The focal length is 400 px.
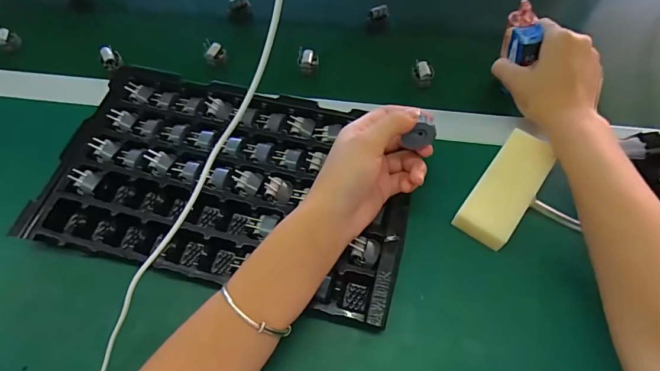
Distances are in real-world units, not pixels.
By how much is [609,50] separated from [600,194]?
0.607 m

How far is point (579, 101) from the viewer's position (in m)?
0.384

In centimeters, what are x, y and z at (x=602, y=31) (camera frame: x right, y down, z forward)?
(51.8, -29.2, 77.8)

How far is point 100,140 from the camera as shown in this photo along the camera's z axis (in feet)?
1.384

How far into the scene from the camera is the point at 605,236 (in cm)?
31.4

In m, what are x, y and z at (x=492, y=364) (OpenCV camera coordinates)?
(0.135, 0.149, 0.327)

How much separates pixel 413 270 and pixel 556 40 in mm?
268

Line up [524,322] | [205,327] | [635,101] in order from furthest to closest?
[635,101] → [524,322] → [205,327]

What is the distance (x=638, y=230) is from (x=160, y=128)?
446 mm

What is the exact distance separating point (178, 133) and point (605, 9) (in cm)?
80.1

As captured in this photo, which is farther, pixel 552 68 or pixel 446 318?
pixel 552 68

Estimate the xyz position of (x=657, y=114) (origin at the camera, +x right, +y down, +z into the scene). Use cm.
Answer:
(53.0, -11.3, 65.5)

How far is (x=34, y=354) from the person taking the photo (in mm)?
348

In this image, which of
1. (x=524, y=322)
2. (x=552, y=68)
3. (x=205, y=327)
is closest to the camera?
(x=205, y=327)

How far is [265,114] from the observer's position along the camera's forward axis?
444mm

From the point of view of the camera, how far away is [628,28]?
0.735 metres

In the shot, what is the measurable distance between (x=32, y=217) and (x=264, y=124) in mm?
240

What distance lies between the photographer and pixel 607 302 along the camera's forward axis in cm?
30.2

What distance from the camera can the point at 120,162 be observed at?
411 millimetres

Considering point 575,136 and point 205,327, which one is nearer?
point 205,327

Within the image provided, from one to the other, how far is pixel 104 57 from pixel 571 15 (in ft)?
2.760

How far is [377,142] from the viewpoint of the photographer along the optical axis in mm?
313

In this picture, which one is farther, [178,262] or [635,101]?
[635,101]
